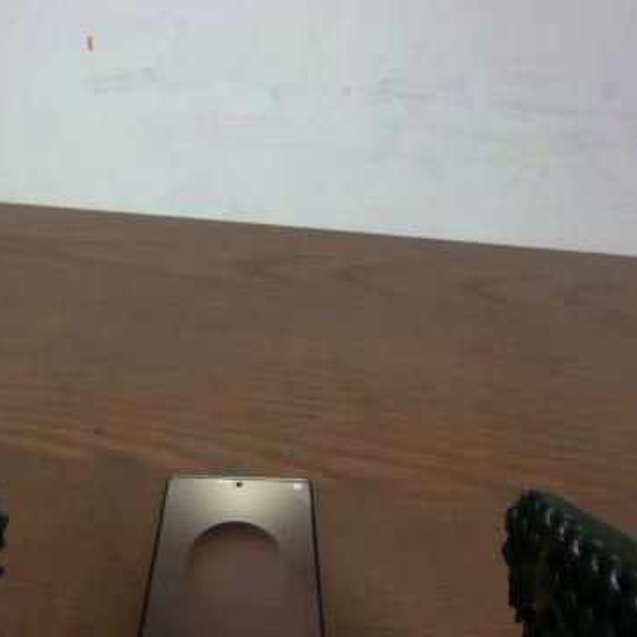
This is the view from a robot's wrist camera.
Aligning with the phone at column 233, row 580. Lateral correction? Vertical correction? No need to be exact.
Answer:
Left 0 inches, down 6 inches
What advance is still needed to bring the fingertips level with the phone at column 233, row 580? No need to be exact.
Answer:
Approx. 4 inches
